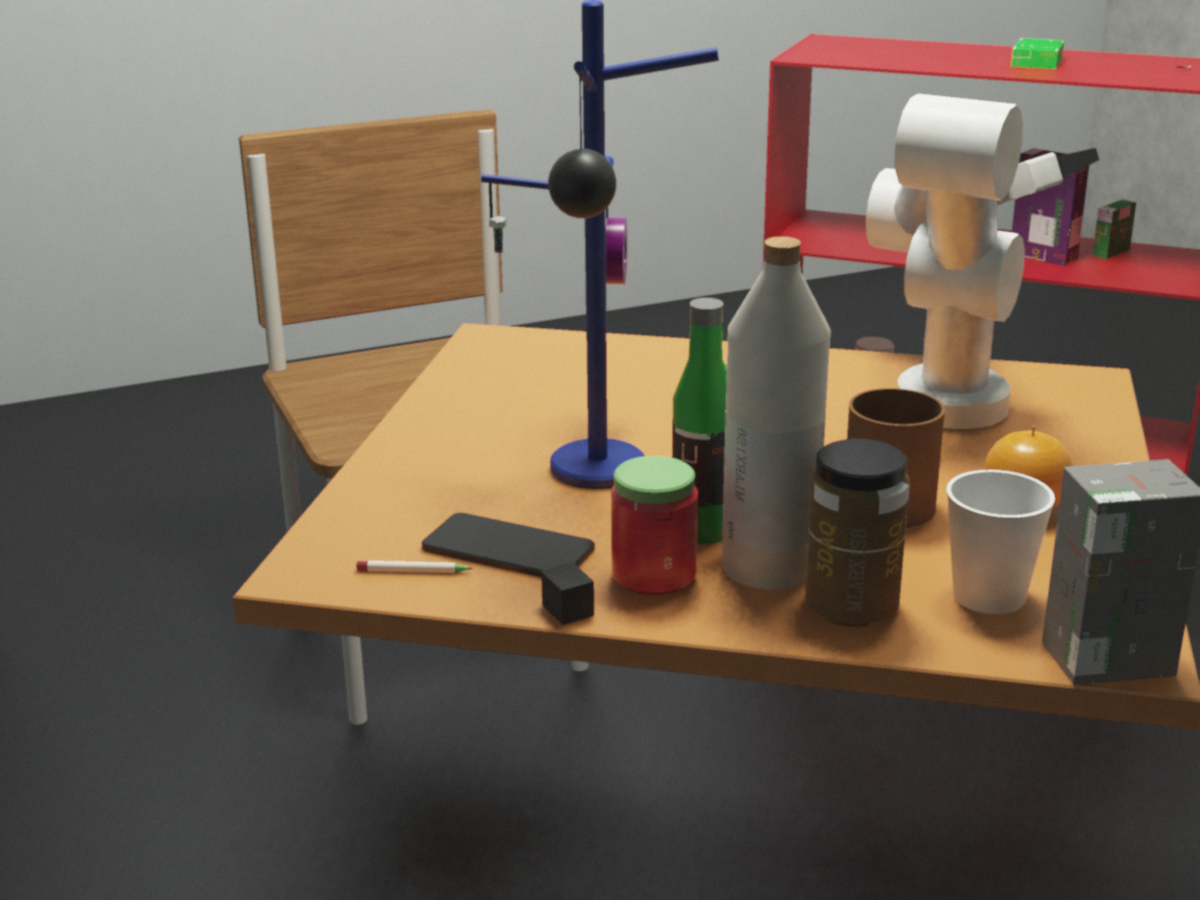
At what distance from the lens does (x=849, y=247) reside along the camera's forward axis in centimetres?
264.2

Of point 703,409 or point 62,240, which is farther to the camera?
point 62,240

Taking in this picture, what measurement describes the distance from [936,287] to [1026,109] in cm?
302.3

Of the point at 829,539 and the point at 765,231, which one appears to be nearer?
the point at 829,539

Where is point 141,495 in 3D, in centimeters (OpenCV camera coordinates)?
(-93.8, 9.3, 322.9)

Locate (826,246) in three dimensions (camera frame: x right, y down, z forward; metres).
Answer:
(0.380, -0.342, 2.649)

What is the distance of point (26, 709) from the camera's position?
8.322 feet

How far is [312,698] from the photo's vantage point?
2.557m

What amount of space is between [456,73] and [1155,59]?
1.797 m

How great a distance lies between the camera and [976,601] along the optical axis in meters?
1.376

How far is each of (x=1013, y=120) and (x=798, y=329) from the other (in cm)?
41.4

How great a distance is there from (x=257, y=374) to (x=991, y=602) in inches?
107.37

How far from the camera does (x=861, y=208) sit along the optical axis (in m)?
4.385

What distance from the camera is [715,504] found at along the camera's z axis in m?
1.481

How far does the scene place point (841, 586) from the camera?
134.0 cm

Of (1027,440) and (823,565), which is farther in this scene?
(1027,440)

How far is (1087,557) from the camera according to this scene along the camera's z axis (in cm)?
123.0
